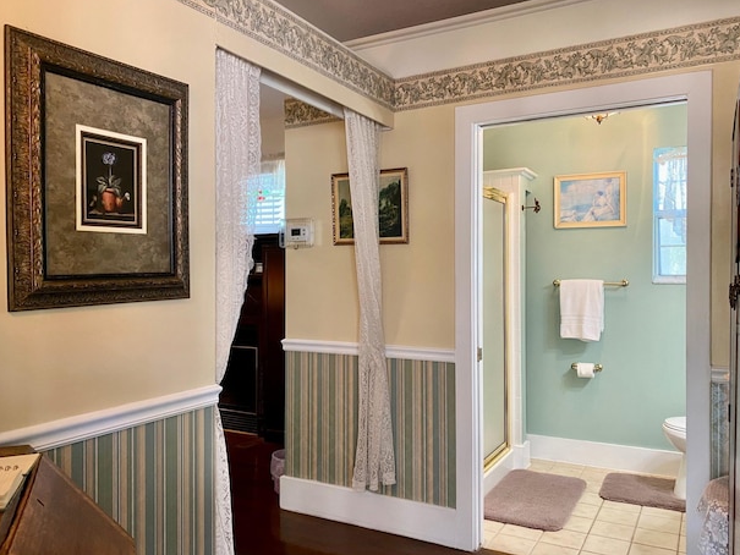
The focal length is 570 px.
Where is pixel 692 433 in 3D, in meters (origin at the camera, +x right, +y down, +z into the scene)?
(1.35, 0.65, 2.35)

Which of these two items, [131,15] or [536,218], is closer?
[131,15]

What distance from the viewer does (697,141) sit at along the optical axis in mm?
2323

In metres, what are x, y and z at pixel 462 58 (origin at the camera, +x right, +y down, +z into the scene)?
(0.47, -1.10, 2.85)

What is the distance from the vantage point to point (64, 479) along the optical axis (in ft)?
3.69

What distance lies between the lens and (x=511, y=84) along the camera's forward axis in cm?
272

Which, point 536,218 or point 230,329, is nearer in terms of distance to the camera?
point 230,329

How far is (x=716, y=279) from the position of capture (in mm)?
2309

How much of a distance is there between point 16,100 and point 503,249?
3099 millimetres

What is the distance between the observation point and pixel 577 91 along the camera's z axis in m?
2.57

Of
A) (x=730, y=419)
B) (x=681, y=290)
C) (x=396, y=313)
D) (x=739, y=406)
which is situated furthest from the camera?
(x=681, y=290)

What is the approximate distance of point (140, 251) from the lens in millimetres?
1633

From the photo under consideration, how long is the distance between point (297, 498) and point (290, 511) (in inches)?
3.4

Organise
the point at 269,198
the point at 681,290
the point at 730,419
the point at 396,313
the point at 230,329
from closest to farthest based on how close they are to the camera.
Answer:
the point at 730,419, the point at 230,329, the point at 396,313, the point at 681,290, the point at 269,198

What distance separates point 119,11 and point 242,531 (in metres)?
2.49

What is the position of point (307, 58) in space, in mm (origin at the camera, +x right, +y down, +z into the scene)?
(-252, -887, 2306)

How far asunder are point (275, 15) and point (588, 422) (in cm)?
333

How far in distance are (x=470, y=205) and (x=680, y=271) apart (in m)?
1.81

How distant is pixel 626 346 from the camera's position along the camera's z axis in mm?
3856

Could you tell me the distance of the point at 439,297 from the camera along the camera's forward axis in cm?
288

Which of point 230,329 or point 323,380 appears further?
point 323,380

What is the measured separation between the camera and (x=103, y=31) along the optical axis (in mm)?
1549

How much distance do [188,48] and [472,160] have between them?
148 centimetres
